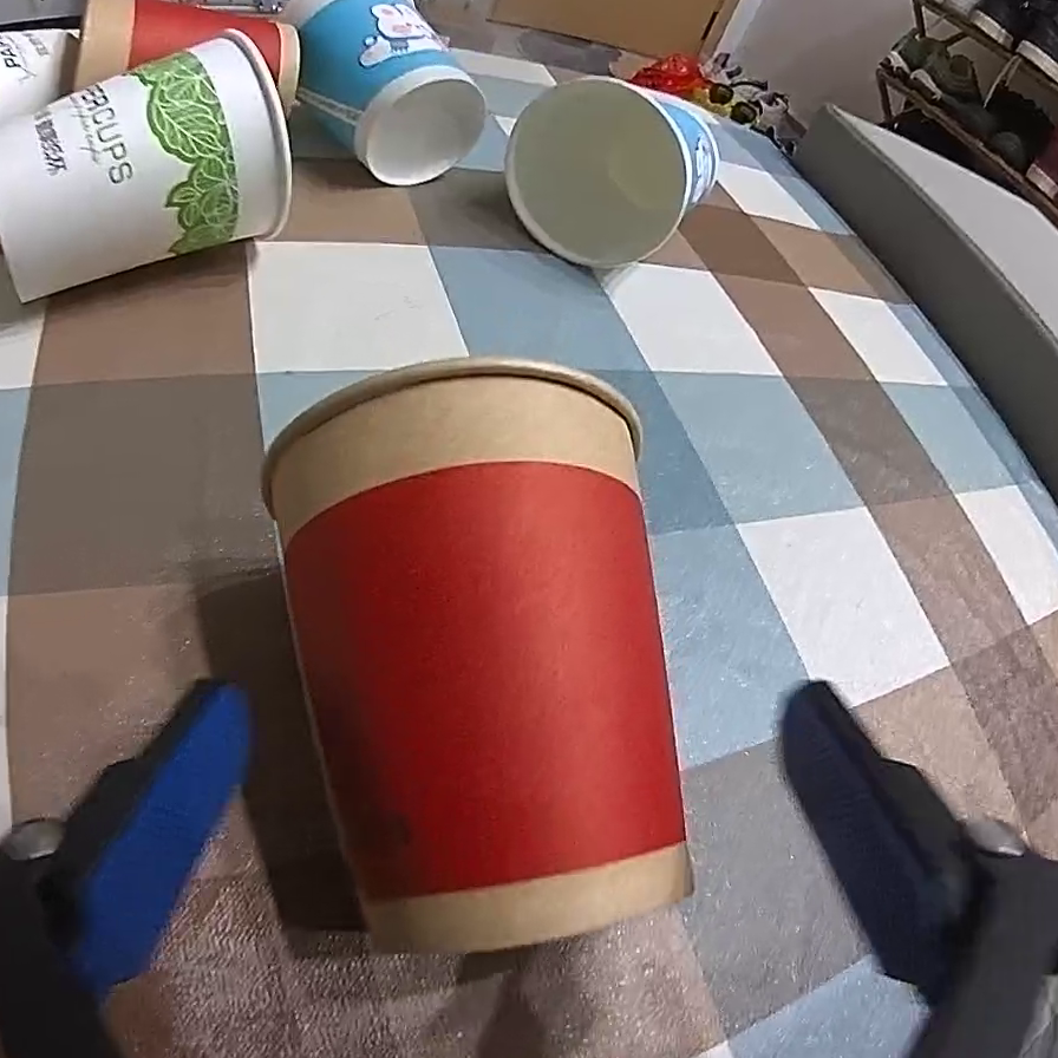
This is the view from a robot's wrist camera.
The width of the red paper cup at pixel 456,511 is 5 centimeters.
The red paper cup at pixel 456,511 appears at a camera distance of 10 centimeters.
